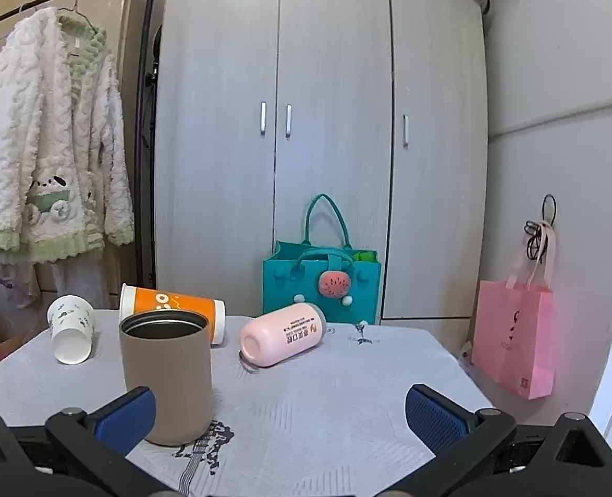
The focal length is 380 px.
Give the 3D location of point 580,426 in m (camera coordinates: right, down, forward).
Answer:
(0.070, 0.041, 0.071)

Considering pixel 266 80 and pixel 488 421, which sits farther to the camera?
pixel 266 80

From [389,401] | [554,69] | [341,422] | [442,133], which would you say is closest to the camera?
[341,422]

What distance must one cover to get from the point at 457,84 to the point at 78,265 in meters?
1.372

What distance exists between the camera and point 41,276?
3.999 ft

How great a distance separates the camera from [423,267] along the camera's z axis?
125.9 centimetres

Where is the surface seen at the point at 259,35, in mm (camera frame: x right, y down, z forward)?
(-130, -671, 1079)

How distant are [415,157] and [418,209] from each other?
17.1cm

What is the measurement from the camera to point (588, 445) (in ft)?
0.212

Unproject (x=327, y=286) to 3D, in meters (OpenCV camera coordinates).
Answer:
(0.054, 0.094, 0.973)

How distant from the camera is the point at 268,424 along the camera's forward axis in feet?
1.126

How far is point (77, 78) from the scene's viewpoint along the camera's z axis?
0.827 metres

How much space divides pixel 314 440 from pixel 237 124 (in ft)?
3.229

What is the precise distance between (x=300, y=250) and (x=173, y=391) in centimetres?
83.5

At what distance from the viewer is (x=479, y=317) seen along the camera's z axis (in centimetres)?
108.7

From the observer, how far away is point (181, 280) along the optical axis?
115.4 cm

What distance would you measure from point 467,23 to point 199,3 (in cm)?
91.6

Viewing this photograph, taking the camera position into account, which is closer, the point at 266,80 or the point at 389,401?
the point at 389,401

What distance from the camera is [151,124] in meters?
1.335

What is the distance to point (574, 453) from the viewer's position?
6.9 cm

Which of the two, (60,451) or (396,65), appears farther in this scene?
(396,65)

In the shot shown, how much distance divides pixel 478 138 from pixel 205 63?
920 mm

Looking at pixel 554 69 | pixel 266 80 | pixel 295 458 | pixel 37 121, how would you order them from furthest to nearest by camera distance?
1. pixel 266 80
2. pixel 554 69
3. pixel 37 121
4. pixel 295 458
